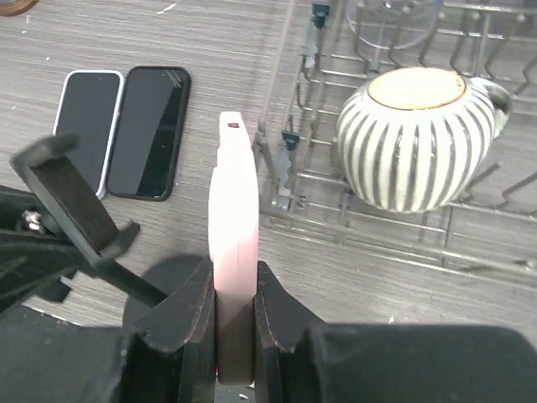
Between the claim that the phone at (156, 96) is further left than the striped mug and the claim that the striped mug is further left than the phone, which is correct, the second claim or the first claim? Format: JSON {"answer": "the first claim"}
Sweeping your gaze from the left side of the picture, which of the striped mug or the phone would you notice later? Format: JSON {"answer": "the striped mug"}
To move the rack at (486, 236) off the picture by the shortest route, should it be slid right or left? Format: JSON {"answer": "right"}
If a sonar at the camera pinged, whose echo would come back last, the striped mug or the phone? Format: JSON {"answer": "the phone"}
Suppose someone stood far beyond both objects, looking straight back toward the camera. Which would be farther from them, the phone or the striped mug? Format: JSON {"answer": "the striped mug"}
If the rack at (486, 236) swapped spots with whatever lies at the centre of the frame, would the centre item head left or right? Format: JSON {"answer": "right"}
